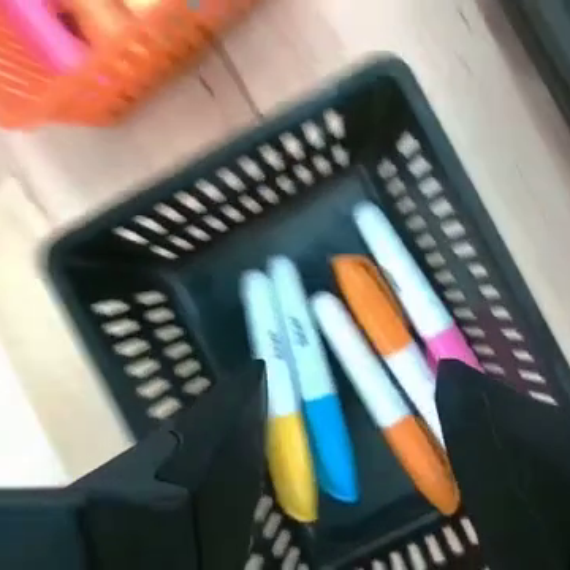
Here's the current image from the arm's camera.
The forward offset of the black basket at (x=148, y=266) from the gripper's fingertips along the approach axis is 3 inches.
To line up with the black basket, the gripper must shift left.
